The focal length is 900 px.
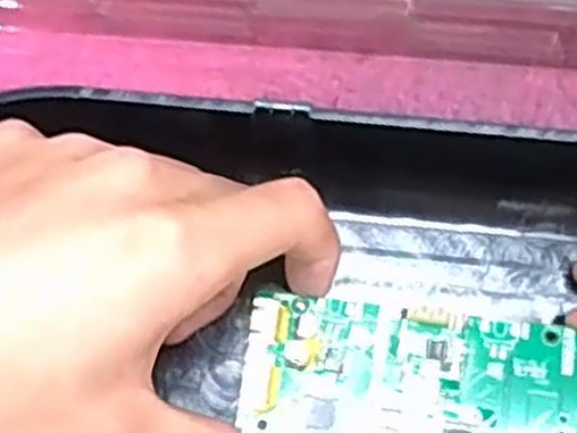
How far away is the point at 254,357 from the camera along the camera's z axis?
0.840ft

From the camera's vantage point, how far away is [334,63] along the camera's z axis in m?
0.296

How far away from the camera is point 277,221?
0.224 meters

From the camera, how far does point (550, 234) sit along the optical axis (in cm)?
27.5

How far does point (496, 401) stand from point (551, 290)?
0.040 m

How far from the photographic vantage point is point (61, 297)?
192 millimetres

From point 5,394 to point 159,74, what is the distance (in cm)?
13.2

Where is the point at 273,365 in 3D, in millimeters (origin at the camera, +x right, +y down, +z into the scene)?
(-5, 43, 256)

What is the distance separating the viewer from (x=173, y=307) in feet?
0.683

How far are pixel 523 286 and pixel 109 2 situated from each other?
0.157 meters

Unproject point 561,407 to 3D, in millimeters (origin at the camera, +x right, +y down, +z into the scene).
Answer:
(76, 54, 253)

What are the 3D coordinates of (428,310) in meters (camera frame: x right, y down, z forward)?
(0.040, 0.028, 0.262)

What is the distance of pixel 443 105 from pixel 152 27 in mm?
98

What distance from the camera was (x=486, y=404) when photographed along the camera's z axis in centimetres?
25.4

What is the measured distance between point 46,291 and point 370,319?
0.105 meters

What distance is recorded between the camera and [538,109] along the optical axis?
0.964ft

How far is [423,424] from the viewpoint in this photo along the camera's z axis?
253 millimetres
